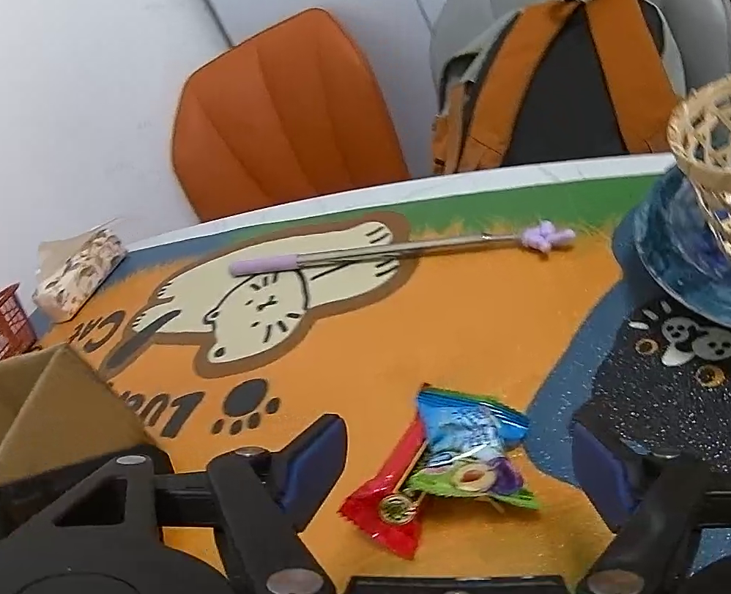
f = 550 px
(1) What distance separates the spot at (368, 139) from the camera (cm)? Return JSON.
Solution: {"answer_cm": 101.0}
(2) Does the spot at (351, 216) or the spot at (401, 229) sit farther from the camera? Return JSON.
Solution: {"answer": "spot at (351, 216)"}
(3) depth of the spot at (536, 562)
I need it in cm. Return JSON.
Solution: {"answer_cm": 17.7}
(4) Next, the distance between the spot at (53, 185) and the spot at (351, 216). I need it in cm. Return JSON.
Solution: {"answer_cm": 73.6}
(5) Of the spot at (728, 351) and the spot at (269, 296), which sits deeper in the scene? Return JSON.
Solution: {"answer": "spot at (269, 296)"}
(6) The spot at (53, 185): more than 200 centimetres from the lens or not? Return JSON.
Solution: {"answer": false}
